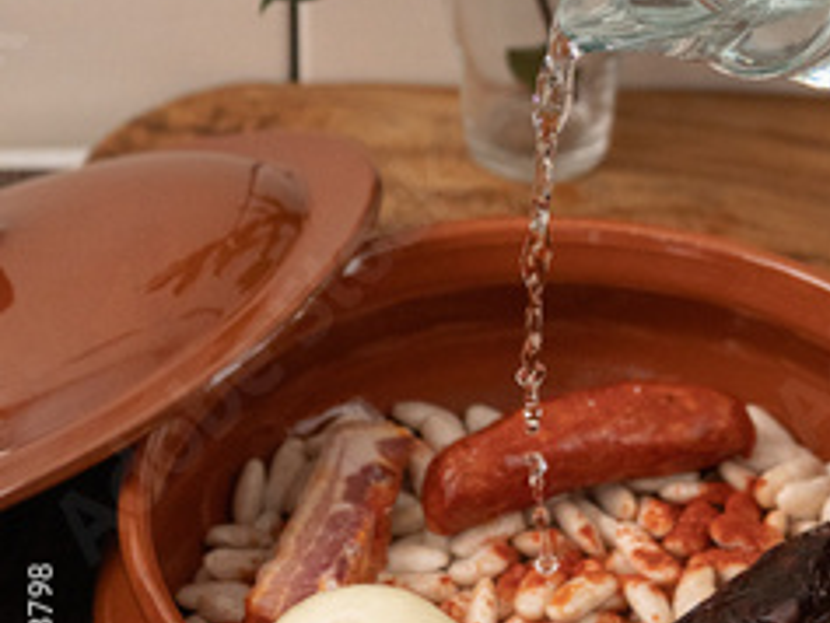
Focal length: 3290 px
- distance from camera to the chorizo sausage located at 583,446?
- around 115 cm
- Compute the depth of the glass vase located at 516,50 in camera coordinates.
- around 139 cm
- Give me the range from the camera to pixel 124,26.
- around 146 cm
